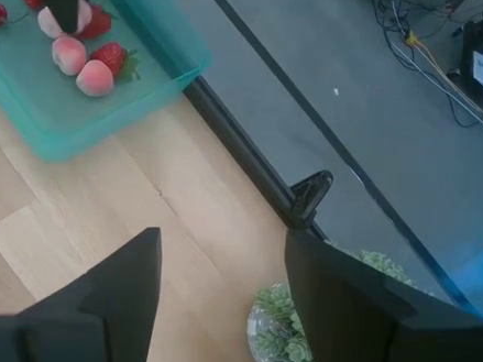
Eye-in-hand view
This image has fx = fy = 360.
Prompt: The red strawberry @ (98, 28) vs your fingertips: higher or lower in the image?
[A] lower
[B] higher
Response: [B]

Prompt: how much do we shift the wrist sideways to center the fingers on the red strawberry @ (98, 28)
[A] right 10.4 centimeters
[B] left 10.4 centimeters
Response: [B]

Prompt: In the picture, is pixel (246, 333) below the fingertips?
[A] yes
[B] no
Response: [A]

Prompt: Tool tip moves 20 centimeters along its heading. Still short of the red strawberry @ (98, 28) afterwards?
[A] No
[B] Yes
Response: [B]

